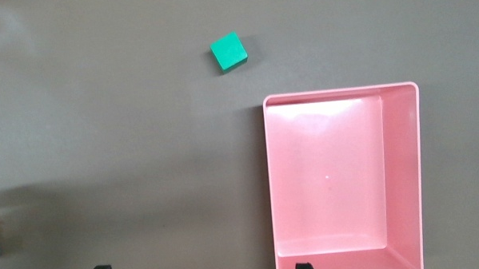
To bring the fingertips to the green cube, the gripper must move 2.1 centimetres to the right, 19.6 centimetres up and 39.5 centimetres forward.
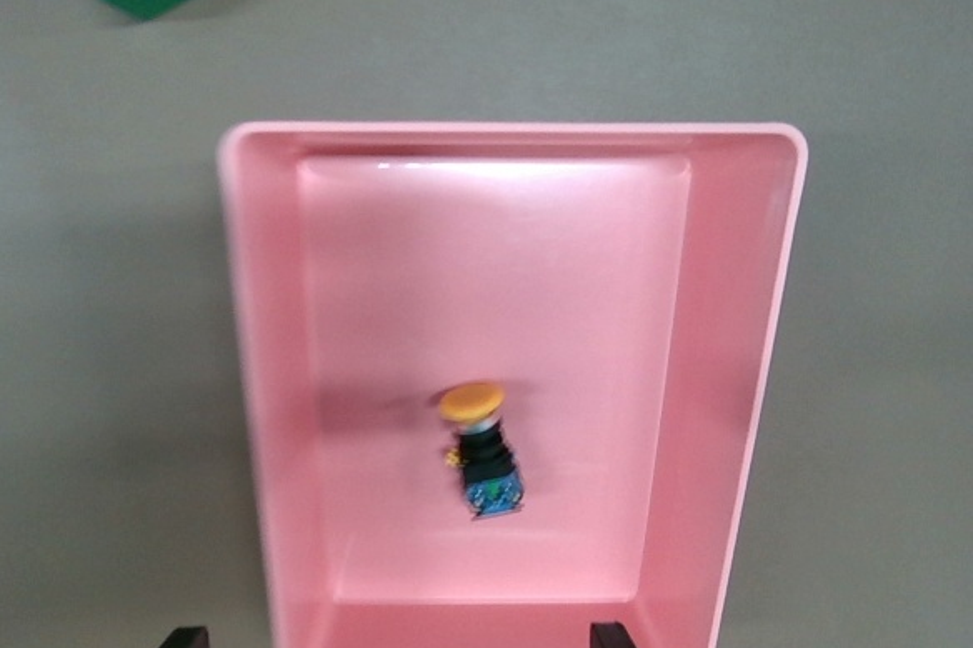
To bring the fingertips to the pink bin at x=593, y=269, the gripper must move 10.1 centimetres to the right, 11.1 centimetres up and 22.9 centimetres forward.
